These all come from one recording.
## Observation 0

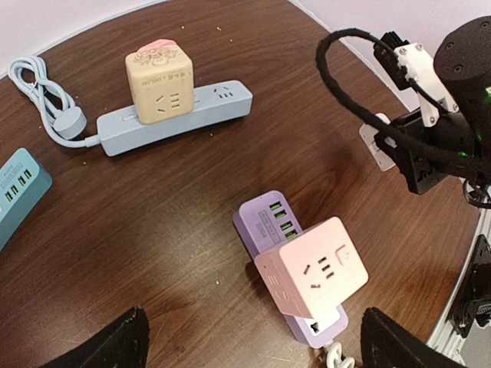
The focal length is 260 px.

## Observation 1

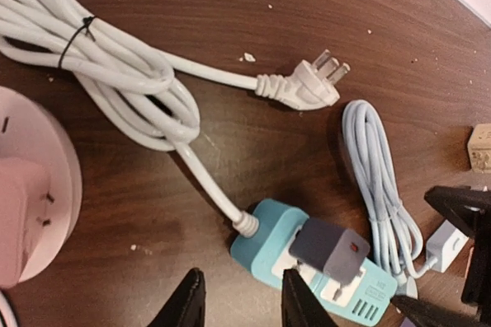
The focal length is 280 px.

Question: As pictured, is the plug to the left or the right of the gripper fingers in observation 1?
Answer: right

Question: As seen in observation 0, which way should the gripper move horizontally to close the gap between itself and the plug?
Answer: left

